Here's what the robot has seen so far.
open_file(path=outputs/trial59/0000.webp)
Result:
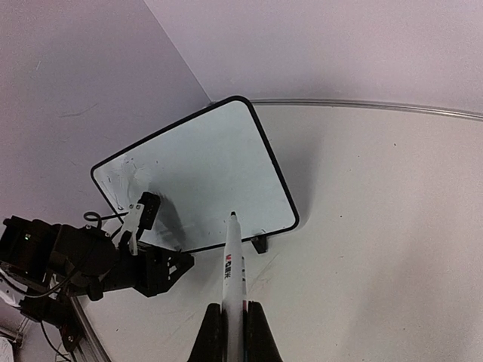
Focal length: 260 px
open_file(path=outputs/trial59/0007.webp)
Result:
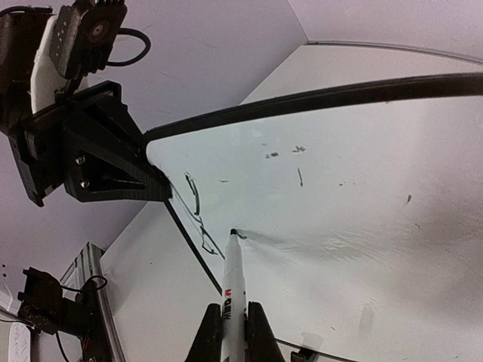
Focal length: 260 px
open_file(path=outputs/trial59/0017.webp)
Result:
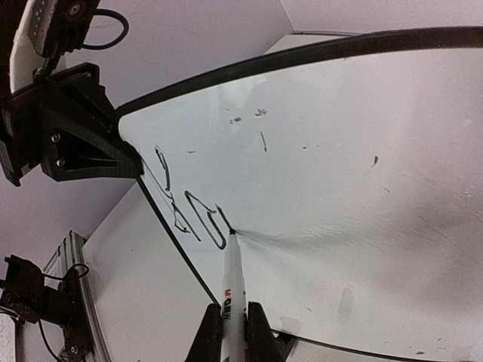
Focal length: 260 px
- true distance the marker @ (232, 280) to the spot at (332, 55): 4 in
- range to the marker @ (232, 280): 4 in
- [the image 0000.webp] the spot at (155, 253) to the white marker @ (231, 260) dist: 10 in
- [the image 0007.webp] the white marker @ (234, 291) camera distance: 4 in
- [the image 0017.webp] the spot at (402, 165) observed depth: 3 in
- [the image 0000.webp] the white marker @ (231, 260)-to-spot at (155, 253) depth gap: 9 in
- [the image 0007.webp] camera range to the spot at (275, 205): 5 in
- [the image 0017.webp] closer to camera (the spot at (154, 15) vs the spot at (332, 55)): The spot at (332, 55)
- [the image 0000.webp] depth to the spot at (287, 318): 12 in
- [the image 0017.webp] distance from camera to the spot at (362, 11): 16 in
